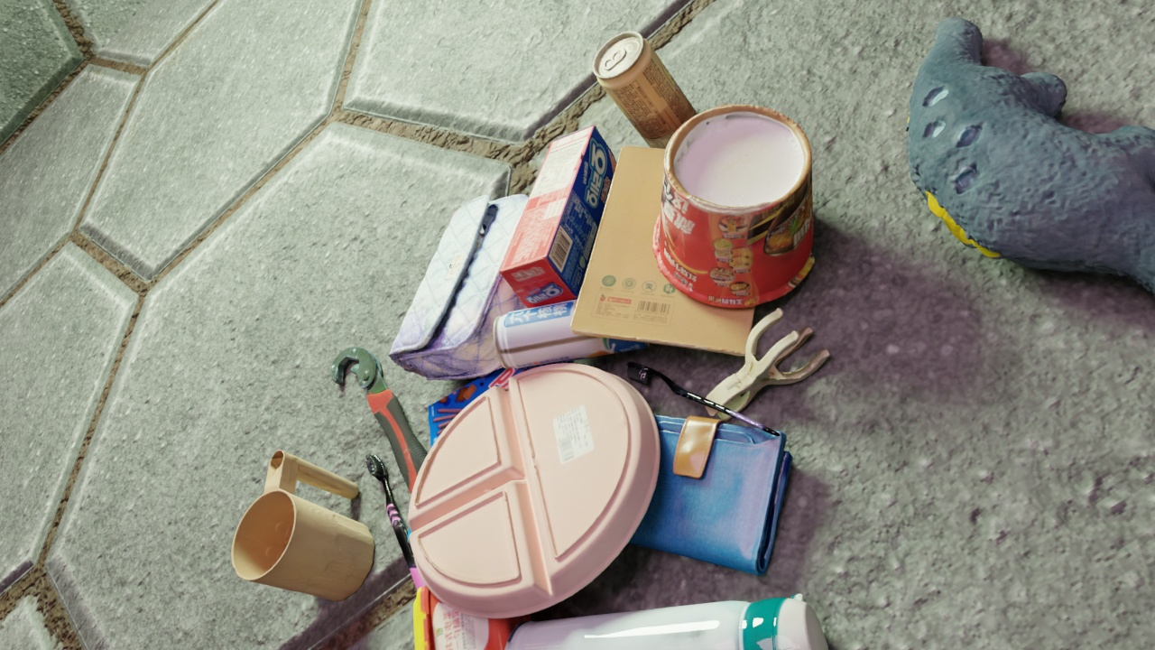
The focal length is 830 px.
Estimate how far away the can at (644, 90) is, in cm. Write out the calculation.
Endpoints: (607, 41), (675, 131)
Physical size ≈ 10.9 cm
Apparent size = √((675 − 607)² + (131 − 41)²) = 113 px
Depth = focal length × physical size ÷ apparent size = 830 × 10.9 ÷ 113 = 80.1 cm
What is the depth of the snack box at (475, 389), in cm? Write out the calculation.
Endpoints: (429, 443), (530, 367)
Physical size ≈ 12.0 cm
Apparent size = √((530 − 429)² + (443 − 367)²) = 126 px
Depth = focal length × physical size ÷ apparent size = 830 × 12.0 ÷ 126 = 79.0 cm
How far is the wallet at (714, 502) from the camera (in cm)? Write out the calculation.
Endpoints: (727, 423), (699, 560)
Physical size ≈ 10.6 cm
Apparent size = √((727 − 699)² + (560 − 423)²) = 140 px
Depth = focal length × physical size ÷ apparent size = 830 × 10.6 ÷ 140 = 62.8 cm
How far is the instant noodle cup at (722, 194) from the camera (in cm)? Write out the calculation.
Endpoints: (733, 104), (733, 308)
Physical size ≈ 16.2 cm
Apparent size = 308 − 104 = 204 px
Depth = focal length × physical size ÷ apparent size = 830 × 16.2 ÷ 204 = 65.9 cm
